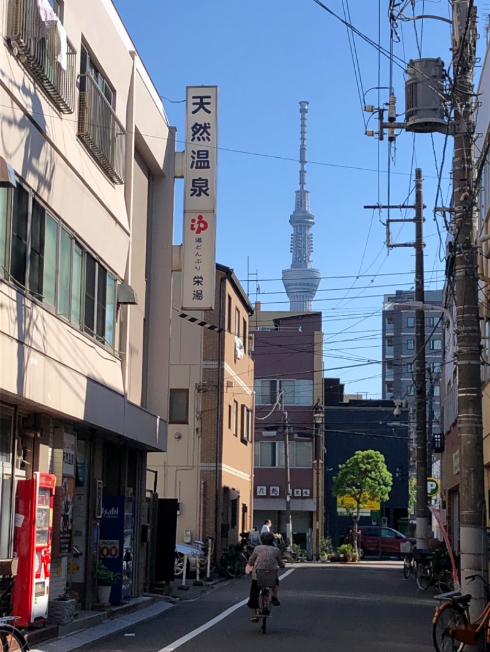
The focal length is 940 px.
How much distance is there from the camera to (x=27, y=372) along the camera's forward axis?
13250 mm

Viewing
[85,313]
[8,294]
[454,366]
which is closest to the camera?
[8,294]

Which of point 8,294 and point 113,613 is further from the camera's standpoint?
point 113,613

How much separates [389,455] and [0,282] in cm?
5869

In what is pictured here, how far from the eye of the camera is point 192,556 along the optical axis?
29.8m

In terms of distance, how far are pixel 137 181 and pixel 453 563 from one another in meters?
10.9

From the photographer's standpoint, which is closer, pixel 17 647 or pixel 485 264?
pixel 17 647

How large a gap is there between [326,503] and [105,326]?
51.3m

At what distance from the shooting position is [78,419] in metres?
15.9

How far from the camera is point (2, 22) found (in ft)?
41.7

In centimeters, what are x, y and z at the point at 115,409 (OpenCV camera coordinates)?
(-252, 162, 1828)

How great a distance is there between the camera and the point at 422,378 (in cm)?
2991

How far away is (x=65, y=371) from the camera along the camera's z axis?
15141mm

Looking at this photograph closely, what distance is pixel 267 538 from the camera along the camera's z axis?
16.5m

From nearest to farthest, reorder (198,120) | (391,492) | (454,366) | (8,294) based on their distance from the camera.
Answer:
(8,294) → (198,120) → (454,366) → (391,492)

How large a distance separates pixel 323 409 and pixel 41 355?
4608 cm

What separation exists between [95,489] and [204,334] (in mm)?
18538

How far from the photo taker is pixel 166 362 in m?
22.7

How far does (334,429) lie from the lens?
69.1 metres

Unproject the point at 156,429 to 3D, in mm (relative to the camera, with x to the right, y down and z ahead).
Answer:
(-2064, 2407, 21953)

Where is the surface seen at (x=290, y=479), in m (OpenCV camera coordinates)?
(2.87, 9.66, 59.25)

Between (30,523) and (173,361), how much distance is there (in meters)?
23.2

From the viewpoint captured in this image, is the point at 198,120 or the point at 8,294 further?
the point at 198,120
